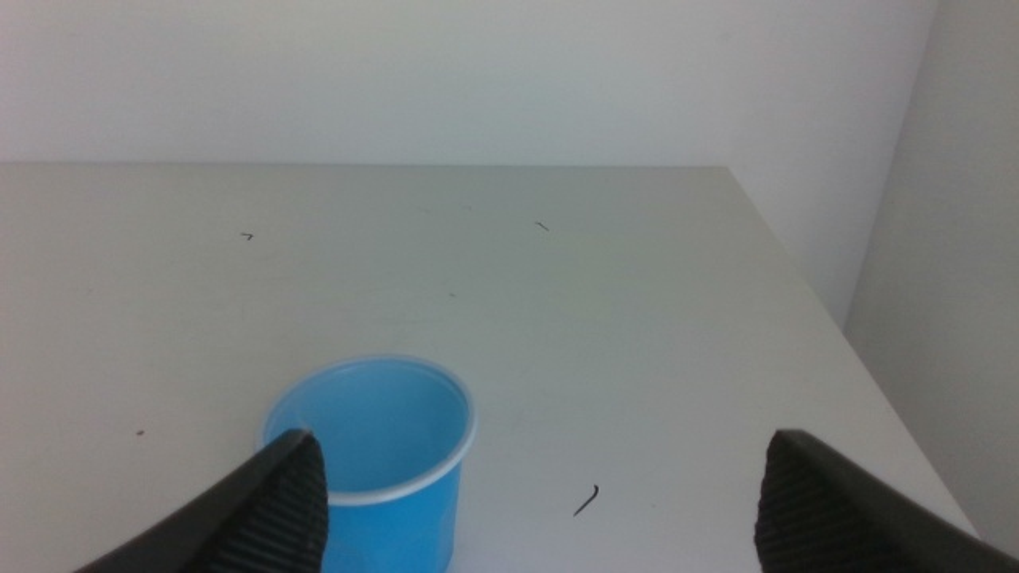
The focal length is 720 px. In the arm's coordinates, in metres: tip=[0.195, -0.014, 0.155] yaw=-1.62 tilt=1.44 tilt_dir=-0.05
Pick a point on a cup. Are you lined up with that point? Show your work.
Cup: at (379, 438)
Where the gripper would land, going straight down: below the picture
Error right in the picture ≈ -0.058 m
Error up in the picture ≈ 0.130 m
Picture right, in the arm's axes = (cos(yaw), sin(yaw)) = (cos(-1.62), sin(-1.62)) = (-0.049, -0.999)
Picture up, in the arm's axes = (-sin(yaw), cos(yaw)) = (0.999, -0.049)
Move = error right × picture right + error up × picture up = -0.058 × (-0.049, -0.999) + 0.130 × (0.999, -0.049) = (0.133, 0.052) m
Target = tip + move = (0.195, -0.014) + (0.133, 0.052) = (0.328, 0.038) m
Length of the move = √(0.133² + 0.052²) = 0.143 m
Lined up (within 0.02 m)? 0.143 ≥ 0.02, so no
